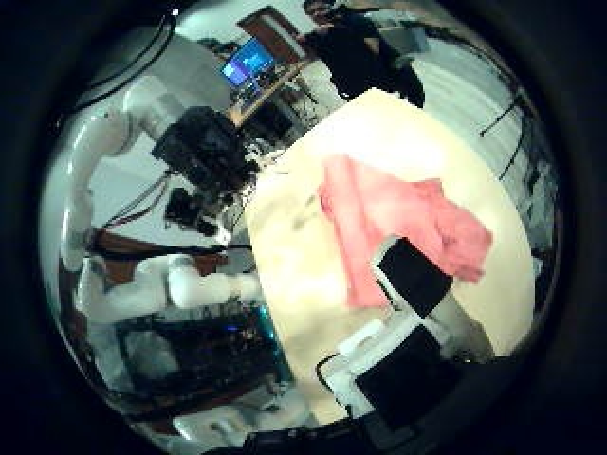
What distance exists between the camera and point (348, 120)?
427 mm

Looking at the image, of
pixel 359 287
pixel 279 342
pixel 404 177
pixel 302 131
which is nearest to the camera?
pixel 359 287

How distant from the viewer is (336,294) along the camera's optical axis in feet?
1.049

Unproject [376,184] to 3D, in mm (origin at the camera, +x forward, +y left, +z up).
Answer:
(276, -165, 82)

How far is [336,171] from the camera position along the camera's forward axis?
0.276 metres

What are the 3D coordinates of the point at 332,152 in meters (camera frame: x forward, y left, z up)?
(0.429, -0.111, 0.230)

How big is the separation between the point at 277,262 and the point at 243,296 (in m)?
0.159

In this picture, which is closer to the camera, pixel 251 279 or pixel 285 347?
pixel 285 347

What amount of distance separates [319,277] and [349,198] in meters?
0.215

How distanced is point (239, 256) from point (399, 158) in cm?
90.3

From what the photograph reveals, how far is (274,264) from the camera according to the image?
0.451 m

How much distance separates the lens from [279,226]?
1.566ft

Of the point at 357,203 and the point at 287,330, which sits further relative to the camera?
the point at 287,330

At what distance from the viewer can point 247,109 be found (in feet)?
3.049

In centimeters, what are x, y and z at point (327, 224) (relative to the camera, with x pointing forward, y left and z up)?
(38.1, -7.7, -0.3)

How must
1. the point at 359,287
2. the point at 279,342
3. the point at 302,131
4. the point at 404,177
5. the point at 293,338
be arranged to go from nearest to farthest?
1. the point at 359,287
2. the point at 404,177
3. the point at 293,338
4. the point at 279,342
5. the point at 302,131

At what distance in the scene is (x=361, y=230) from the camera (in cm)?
25.2

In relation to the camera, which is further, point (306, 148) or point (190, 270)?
point (306, 148)

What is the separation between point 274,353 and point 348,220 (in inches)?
21.39

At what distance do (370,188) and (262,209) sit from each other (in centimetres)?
40.0

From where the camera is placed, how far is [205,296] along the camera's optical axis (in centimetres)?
31.0

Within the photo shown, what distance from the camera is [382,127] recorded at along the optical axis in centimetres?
34.8

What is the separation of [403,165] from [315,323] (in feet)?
1.517
